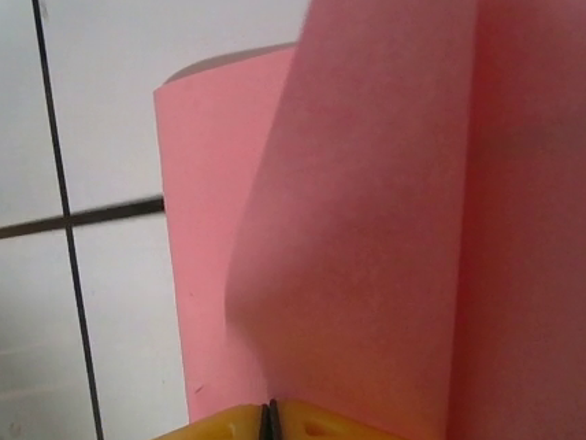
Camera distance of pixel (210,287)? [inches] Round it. Around 4 inches.
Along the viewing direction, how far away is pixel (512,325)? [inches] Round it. Its depth is about 3 inches.
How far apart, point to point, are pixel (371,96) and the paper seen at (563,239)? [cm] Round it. Around 3 centimeters, point to point.
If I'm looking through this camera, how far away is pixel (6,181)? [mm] About 167 millimeters from the camera.
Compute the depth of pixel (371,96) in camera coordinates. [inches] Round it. That's 3 inches.
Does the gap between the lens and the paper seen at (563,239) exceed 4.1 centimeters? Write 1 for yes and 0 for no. 1
